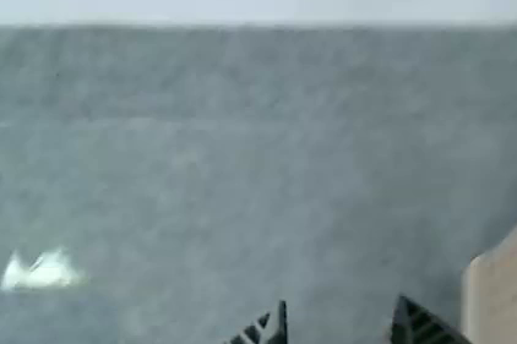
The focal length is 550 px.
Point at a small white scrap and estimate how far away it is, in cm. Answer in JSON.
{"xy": [54, 271], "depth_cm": 34.3}
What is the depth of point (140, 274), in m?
0.346
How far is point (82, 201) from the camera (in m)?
0.361
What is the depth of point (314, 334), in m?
0.342
